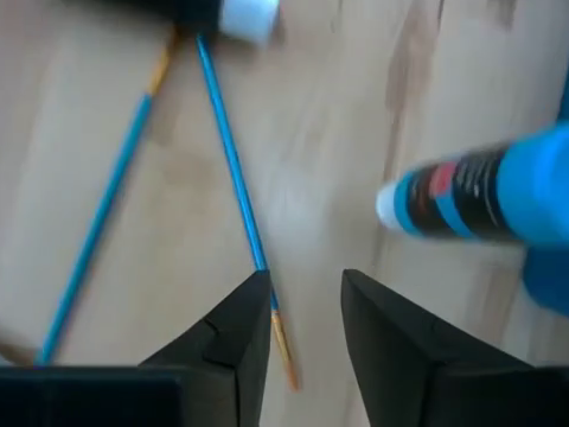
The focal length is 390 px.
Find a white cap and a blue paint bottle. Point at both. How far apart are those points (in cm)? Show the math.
White cap: pixel (248, 23), depth ≈ 15.8 cm
Blue paint bottle: pixel (539, 190), depth ≈ 9.6 cm
Offset in the image plane ≈ 10.7 cm
Depth offset = 15.8 − 9.6 = 6.2 cm
Total distance = √(offset in the image plane² + depth offset²) = √(10.7² + 6.2²) = 12.4 cm
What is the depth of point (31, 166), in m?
0.16
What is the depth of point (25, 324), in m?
0.16
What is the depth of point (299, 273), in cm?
18.3
